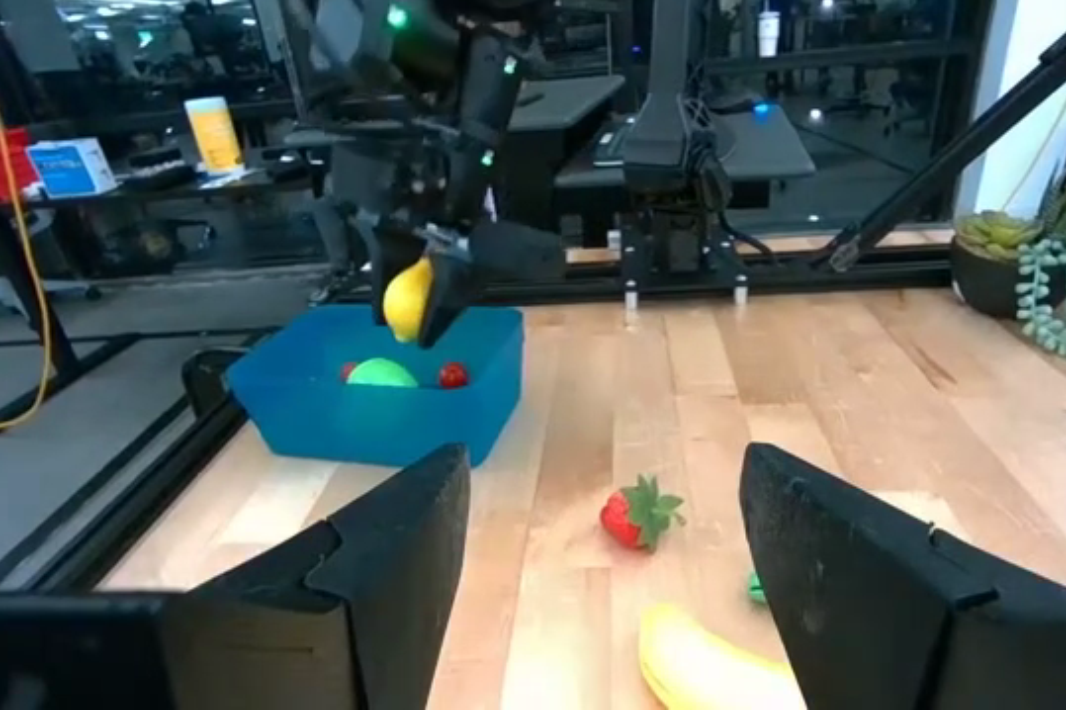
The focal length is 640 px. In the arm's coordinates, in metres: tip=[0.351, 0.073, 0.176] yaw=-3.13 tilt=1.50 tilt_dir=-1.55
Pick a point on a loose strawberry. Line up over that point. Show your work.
Loose strawberry: at (635, 515)
Going straight down, the gripper lands: below the picture
Offset right in the picture ≈ 0.019 m
Offset up in the picture ≈ 0.177 m
Picture right, in the arm's axes = (cos(yaw), sin(yaw)) = (cos(-3.13), sin(-3.13)) = (-1.000, -0.012)
Picture up, in the arm's axes = (-sin(yaw), cos(yaw)) = (0.012, -1.000)
Move = offset right × picture right + offset up × picture up = 0.019 × (-1.000, -0.012) + 0.177 × (0.012, -1.000) = (-0.017, -0.177) m
Goal = tip + move = (0.351, 0.073) + (-0.017, -0.177) = (0.334, -0.104) m
Distance to move = √((-0.017)² + (-0.177)²) = 0.178 m
Lined up before the move (within 0.02 m)? 0.178 ≥ 0.02, so no
